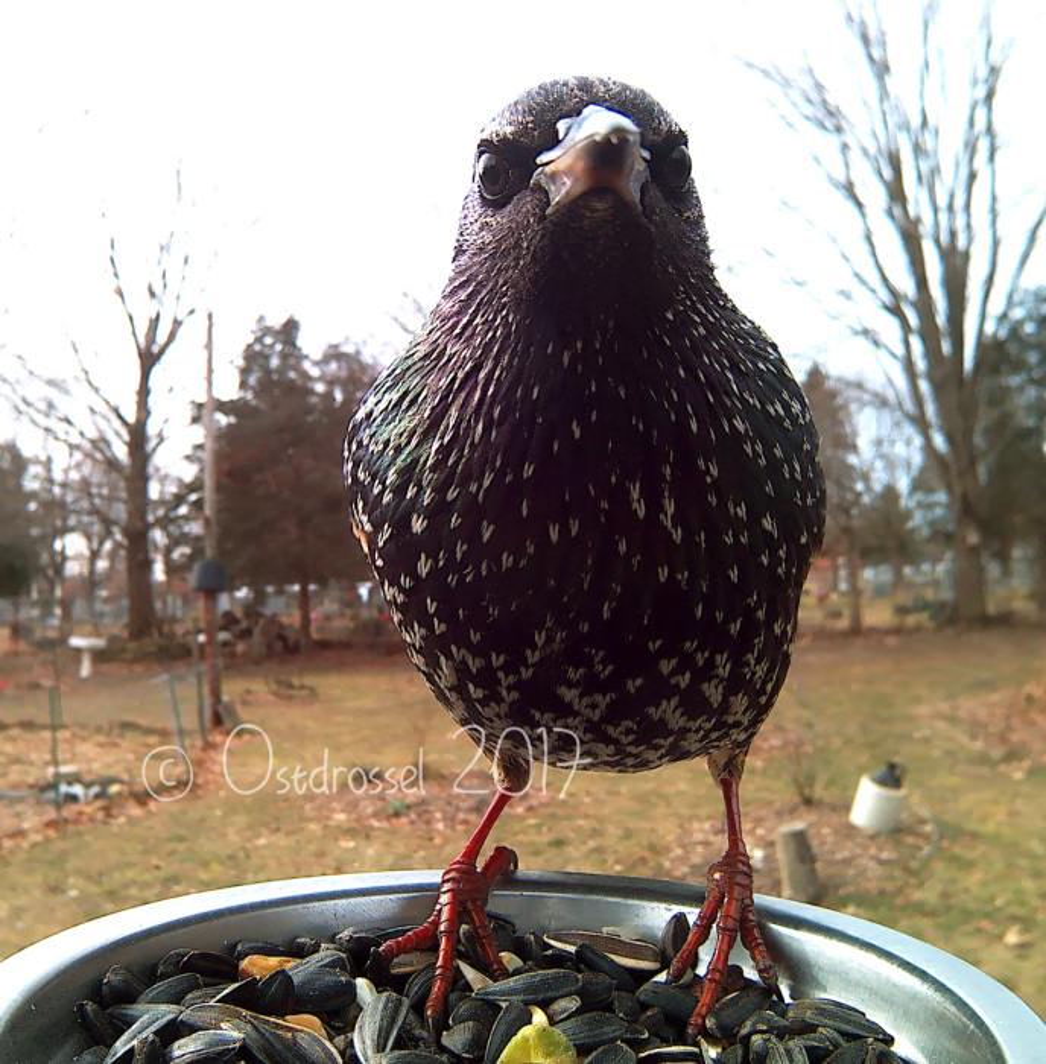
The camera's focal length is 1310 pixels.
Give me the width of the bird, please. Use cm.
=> 7.7 cm
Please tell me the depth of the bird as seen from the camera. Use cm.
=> 20.9 cm
